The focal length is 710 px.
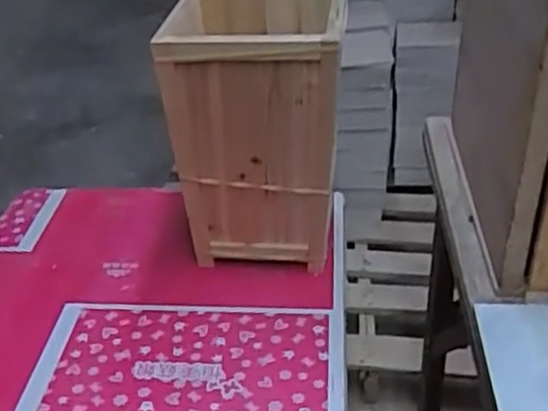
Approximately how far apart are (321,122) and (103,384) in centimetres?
45.8

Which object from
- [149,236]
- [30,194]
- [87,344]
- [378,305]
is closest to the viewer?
[87,344]

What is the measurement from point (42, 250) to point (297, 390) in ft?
1.810

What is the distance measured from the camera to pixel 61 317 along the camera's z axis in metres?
1.075

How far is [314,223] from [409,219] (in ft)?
2.659

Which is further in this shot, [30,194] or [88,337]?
[30,194]

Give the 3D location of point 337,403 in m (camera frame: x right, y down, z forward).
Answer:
(0.079, 0.247, 0.884)

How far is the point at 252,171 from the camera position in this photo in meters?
1.024

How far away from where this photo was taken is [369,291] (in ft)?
5.367

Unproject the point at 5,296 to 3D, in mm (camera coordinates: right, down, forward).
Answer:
(-445, 150, 1154)

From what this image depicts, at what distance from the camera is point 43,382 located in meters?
0.947

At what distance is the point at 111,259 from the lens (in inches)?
46.60

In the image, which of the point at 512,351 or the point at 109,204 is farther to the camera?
the point at 109,204

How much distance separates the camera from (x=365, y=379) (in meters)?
1.422

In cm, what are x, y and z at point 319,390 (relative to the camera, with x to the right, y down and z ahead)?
(5.9, 24.0, 91.9)

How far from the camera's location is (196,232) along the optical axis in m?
1.123

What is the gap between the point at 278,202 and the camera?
105.1 centimetres

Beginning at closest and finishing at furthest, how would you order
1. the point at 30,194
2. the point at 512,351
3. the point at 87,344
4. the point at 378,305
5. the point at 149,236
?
the point at 512,351, the point at 87,344, the point at 149,236, the point at 30,194, the point at 378,305

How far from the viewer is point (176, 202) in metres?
1.294

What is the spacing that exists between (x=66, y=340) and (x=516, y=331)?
66.2 cm

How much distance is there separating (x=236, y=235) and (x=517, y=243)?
1.833ft

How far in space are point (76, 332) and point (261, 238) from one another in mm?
311

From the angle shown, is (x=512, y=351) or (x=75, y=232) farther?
(x=75, y=232)
